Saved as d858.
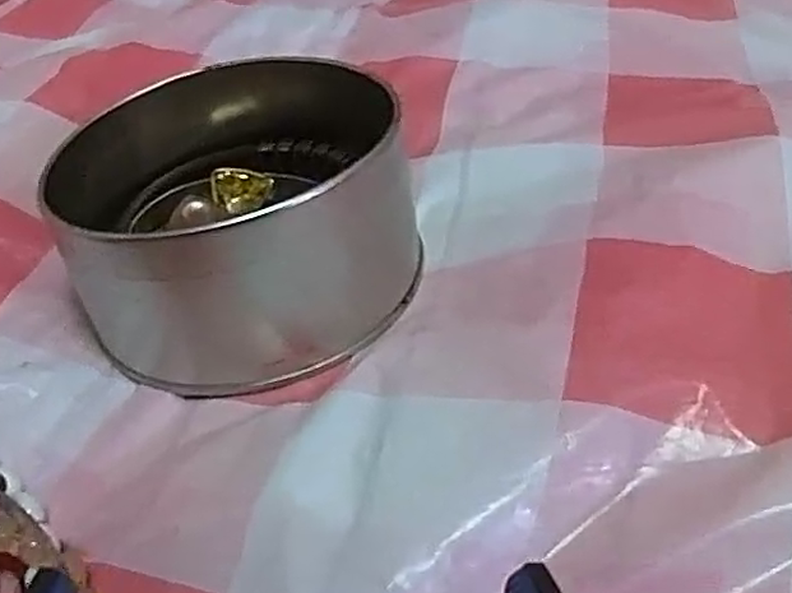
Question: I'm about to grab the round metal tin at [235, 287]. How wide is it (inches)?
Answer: 3.5 in

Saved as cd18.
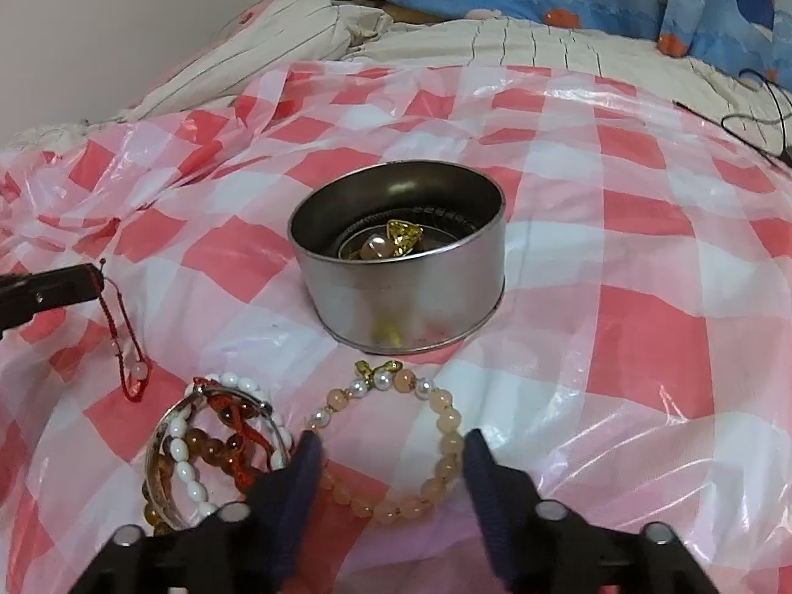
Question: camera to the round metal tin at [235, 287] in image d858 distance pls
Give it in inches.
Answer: 6.9 in

